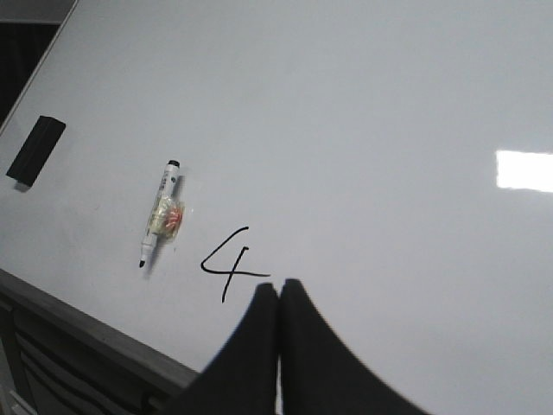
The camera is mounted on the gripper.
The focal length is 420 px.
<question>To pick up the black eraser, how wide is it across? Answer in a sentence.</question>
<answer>I'd estimate 47 mm.</answer>
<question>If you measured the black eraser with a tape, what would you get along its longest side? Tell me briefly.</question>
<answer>Best guess, 141 mm.</answer>
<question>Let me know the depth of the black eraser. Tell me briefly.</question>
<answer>707 mm, roughly.</answer>
